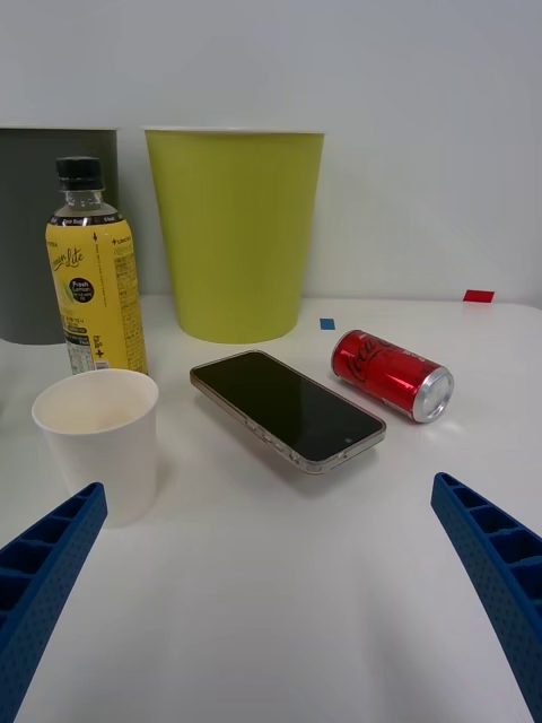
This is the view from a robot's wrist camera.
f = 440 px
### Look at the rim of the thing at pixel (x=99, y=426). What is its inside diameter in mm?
63

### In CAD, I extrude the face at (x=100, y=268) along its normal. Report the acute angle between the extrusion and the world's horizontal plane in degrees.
0

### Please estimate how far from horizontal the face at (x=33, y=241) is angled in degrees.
89

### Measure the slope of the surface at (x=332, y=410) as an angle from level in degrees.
1

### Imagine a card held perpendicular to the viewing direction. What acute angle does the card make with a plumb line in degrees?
27

